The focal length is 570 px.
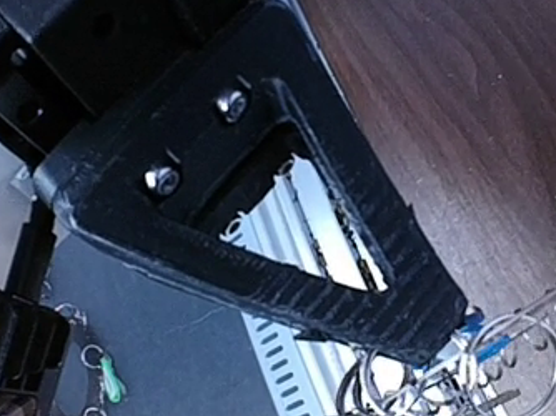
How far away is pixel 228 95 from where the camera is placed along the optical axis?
11.4 centimetres

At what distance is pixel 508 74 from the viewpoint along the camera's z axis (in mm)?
344

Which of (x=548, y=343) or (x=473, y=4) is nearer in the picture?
(x=548, y=343)

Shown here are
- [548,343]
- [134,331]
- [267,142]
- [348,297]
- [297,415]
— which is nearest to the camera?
[348,297]

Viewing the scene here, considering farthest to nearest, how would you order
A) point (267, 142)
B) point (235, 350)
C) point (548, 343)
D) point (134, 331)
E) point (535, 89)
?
point (134, 331) → point (235, 350) → point (535, 89) → point (548, 343) → point (267, 142)

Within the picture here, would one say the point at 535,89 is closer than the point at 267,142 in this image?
No

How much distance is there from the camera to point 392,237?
0.108 m

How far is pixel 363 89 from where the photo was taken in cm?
41.6

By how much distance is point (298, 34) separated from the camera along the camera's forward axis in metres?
0.115

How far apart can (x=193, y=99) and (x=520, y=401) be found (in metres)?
0.284

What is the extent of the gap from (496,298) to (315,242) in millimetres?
145

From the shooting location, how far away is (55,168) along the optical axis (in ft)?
0.362

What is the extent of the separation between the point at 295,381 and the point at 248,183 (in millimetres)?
302

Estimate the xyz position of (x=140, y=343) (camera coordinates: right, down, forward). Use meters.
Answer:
(-0.133, 0.129, 0.521)

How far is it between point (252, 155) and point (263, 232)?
32.1cm

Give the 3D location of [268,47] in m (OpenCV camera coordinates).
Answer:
(-0.002, -0.033, 0.114)

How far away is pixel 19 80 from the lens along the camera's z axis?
101 mm

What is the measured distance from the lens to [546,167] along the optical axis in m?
0.317

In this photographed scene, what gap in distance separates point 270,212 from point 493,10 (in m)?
0.228

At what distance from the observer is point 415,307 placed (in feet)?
0.345

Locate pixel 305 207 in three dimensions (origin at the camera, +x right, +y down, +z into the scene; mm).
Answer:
(21, -1, 429)

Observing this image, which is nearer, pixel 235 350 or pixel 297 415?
pixel 297 415
